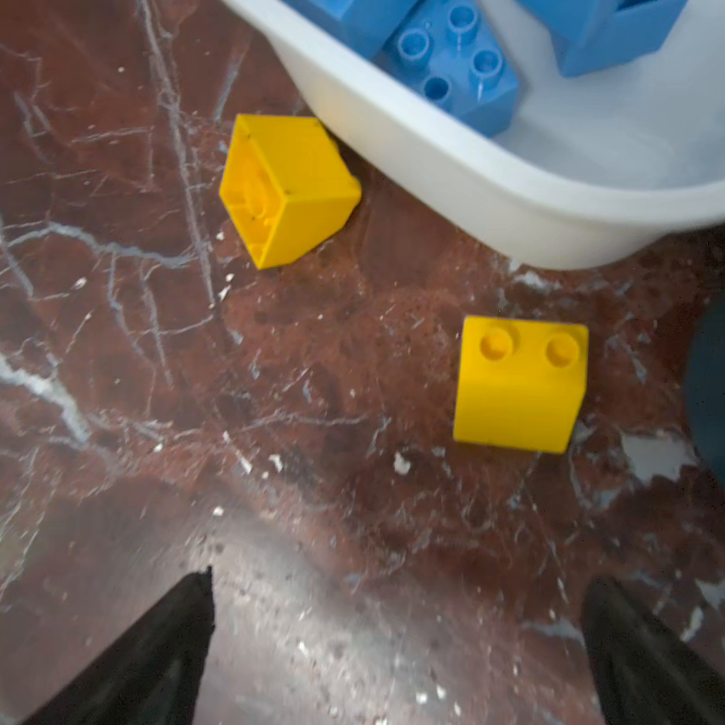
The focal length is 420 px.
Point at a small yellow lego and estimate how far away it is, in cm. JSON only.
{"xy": [288, 186], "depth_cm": 12.3}
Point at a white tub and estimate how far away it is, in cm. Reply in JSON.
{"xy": [646, 149], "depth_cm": 13.4}
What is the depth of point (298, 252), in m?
0.147
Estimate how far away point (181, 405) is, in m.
0.150
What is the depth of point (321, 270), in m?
0.149
